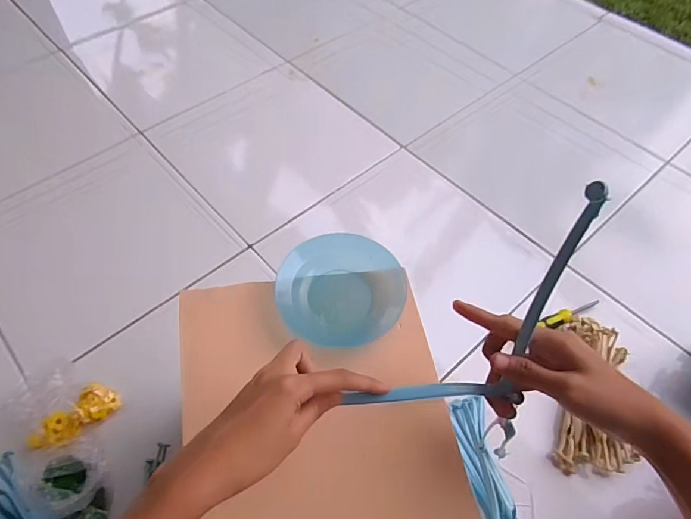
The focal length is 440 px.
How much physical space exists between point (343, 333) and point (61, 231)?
21.72 inches

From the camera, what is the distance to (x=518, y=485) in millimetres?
571

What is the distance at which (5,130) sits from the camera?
1176 mm

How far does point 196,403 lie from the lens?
0.379m

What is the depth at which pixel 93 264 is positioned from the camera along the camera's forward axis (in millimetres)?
735

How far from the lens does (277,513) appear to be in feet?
1.205

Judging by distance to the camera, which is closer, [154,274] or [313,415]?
[313,415]

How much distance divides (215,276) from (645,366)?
29.90 inches

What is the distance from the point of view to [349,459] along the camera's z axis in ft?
1.292

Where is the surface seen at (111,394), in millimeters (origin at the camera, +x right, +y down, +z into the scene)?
(-340, 197, 619)

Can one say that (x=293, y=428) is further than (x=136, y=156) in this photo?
No

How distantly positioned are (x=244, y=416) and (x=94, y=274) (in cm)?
59.0

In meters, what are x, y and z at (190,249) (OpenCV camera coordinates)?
(-0.292, -0.015, 0.824)

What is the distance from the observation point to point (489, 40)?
45.45 inches

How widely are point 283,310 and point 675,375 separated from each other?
68.5 centimetres

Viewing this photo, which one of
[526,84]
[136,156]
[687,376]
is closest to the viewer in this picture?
[687,376]

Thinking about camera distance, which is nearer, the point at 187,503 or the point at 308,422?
the point at 187,503

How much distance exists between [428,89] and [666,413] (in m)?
1.026

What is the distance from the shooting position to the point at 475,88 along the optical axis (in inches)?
44.43

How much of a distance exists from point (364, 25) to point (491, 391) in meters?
1.091

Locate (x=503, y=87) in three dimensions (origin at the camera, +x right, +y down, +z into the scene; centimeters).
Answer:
(38.4, -41.5, 110.1)

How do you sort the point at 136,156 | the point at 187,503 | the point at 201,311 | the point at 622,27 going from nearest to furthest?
the point at 187,503, the point at 201,311, the point at 136,156, the point at 622,27

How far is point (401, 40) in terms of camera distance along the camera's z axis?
1166mm
